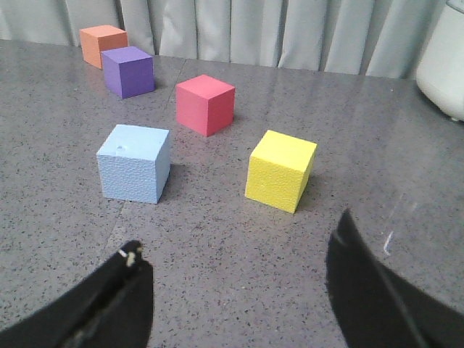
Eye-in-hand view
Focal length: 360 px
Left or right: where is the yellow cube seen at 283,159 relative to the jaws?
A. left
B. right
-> B
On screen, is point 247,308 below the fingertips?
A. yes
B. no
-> A
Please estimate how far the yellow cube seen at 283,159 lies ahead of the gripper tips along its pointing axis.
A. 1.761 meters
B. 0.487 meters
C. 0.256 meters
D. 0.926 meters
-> C
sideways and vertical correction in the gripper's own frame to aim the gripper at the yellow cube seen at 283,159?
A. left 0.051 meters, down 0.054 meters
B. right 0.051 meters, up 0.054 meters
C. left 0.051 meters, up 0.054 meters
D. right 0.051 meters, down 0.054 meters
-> D
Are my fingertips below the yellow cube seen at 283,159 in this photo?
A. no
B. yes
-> B
